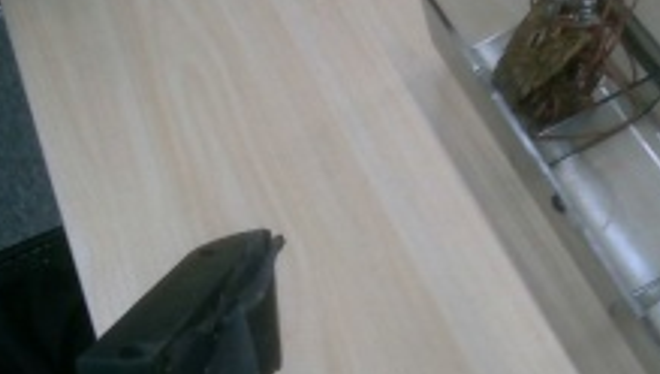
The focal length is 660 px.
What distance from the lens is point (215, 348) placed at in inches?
3.07

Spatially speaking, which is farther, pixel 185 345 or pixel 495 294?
pixel 495 294

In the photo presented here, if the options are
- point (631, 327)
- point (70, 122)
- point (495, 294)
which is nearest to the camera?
point (631, 327)

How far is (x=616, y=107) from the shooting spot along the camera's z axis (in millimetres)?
209

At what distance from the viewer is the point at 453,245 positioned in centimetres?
21.8

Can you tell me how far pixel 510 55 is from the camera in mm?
233

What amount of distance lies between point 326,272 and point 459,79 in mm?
81

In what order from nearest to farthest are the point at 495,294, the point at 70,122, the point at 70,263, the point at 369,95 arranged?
the point at 495,294 → the point at 369,95 → the point at 70,122 → the point at 70,263

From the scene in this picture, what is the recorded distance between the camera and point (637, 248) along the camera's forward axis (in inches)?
7.84

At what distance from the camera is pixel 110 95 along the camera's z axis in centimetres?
28.8

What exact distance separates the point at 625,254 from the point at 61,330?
0.28m

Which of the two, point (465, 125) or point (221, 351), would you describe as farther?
point (465, 125)

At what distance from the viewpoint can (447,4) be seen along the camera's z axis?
0.23 metres

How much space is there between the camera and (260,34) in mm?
280

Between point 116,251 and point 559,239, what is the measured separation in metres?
0.16

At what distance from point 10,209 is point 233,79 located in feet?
3.10

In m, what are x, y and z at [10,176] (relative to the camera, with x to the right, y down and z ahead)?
(-0.492, -0.014, 1.131)

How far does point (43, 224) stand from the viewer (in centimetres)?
107.6

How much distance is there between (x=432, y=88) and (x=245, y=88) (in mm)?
75

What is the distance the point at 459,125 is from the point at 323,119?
0.170ft

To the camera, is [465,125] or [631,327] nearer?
[631,327]

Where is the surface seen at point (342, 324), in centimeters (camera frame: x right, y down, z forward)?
(0.5, 4.6, 21.8)

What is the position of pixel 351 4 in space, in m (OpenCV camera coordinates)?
(0.010, -0.074, 0.274)
